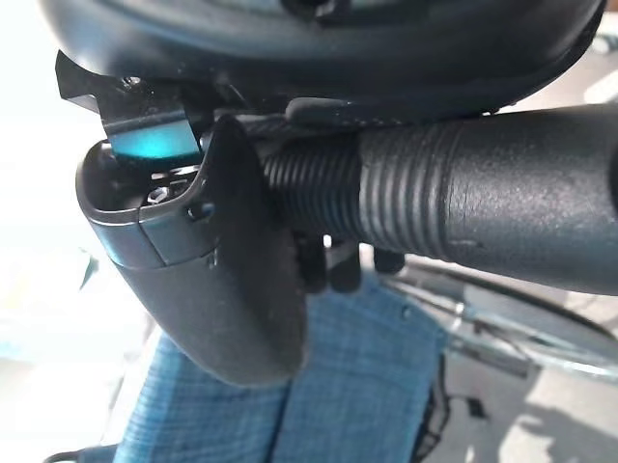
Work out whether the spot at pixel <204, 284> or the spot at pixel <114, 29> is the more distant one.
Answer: The spot at pixel <204, 284>.
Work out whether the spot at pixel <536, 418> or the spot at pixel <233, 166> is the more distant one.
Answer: The spot at pixel <536, 418>.
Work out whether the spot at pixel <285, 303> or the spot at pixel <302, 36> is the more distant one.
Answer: The spot at pixel <285, 303>.
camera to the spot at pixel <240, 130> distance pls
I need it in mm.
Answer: Its depth is about 59 millimetres.
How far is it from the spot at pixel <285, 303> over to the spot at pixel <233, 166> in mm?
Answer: Roughly 36 millimetres in a straight line.
